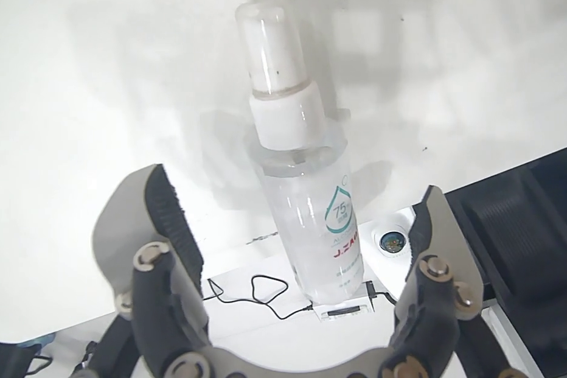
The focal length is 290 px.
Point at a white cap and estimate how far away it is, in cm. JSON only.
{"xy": [285, 102], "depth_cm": 9.8}
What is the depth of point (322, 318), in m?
1.285
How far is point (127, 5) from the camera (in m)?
0.105
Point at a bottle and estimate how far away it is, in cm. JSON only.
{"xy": [295, 147], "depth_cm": 10.5}
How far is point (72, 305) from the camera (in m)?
0.229
